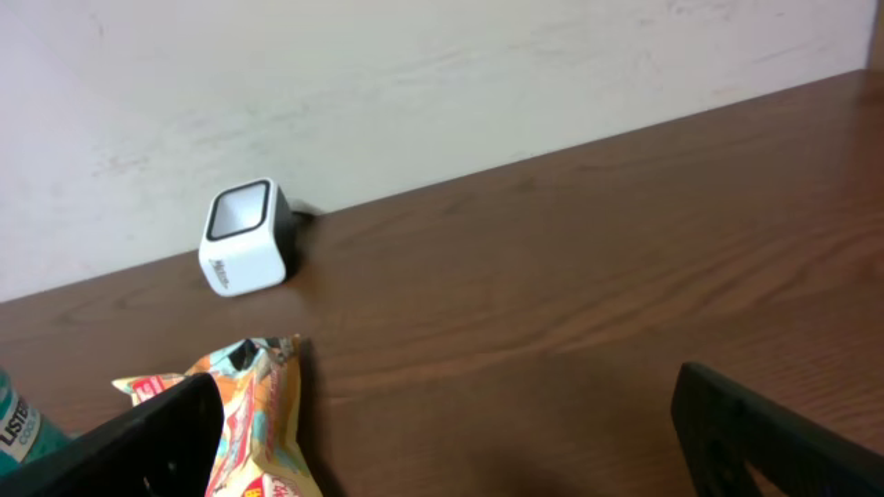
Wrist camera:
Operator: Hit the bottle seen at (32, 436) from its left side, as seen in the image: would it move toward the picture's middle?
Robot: yes
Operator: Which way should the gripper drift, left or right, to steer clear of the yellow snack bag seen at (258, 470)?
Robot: right
